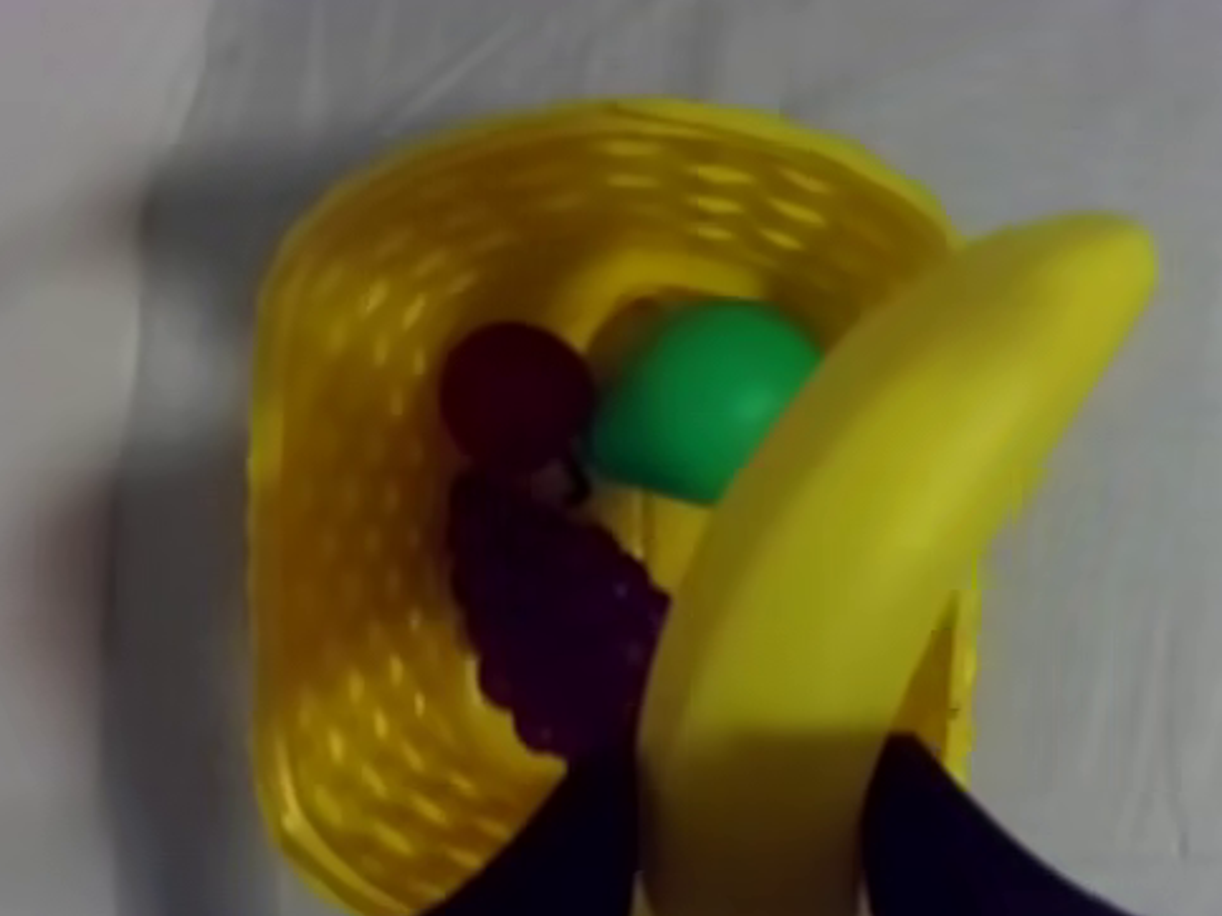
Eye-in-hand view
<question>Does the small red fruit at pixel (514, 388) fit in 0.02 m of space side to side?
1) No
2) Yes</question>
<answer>1) No</answer>
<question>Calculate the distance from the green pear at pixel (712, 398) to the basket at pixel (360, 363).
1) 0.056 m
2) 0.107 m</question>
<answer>2) 0.107 m</answer>
